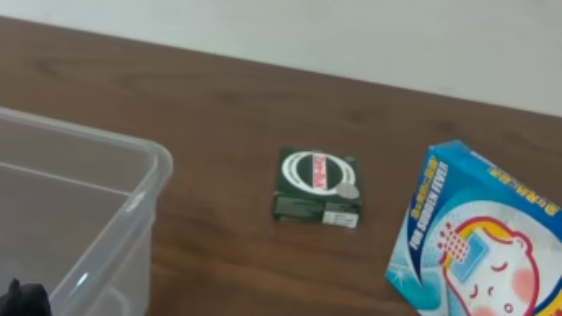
From the camera, how far is the surface at (305, 153) in millimeters? Roughly is fine. Just the number.
Answer:
412
From the camera, how far is the surface at (44, 61) in millimeters? Roughly is fine. Just the number.
Answer:
558
From the camera, how far is the surface at (302, 246) in millimeters? Roughly is fine. Just the number.
Answer:
364
From the camera, how far is the surface at (404, 132) in millimeters? Roughly is fine. Just the number.
Answer:
512
